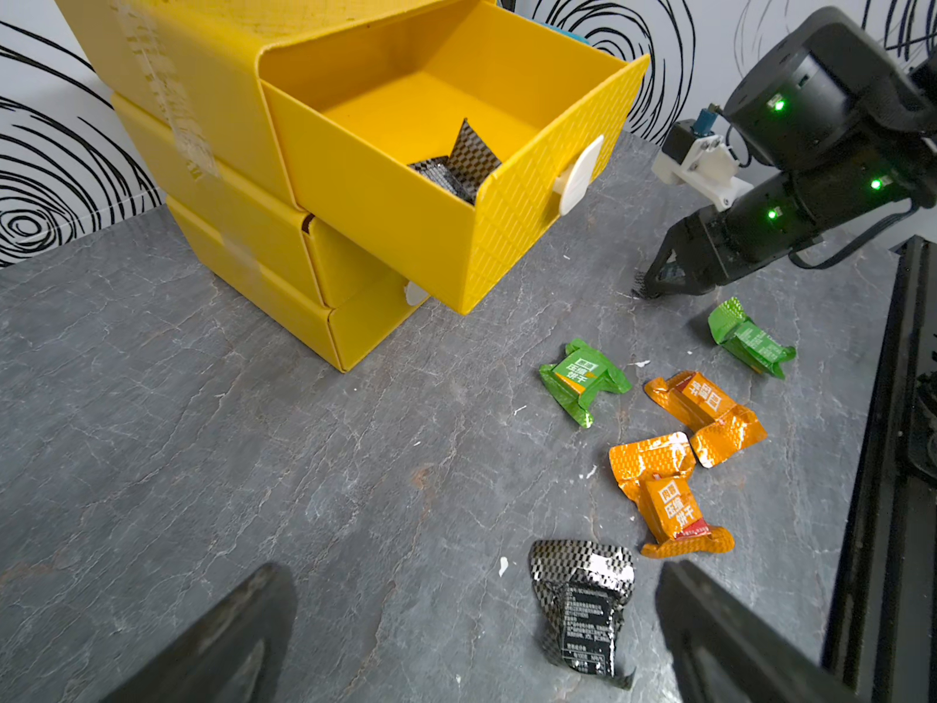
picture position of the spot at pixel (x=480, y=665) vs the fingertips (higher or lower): lower
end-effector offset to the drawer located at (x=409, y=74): left: 5.1 centimeters; up: 13.4 centimeters; forward: 31.6 centimeters
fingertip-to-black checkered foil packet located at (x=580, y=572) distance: 19.8 centimeters
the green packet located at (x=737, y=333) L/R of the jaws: right
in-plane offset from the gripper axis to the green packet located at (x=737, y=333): right: 26.4 centimeters; down: 7.1 centimeters
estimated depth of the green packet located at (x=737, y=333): 39.2 centimeters
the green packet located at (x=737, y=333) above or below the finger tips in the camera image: above
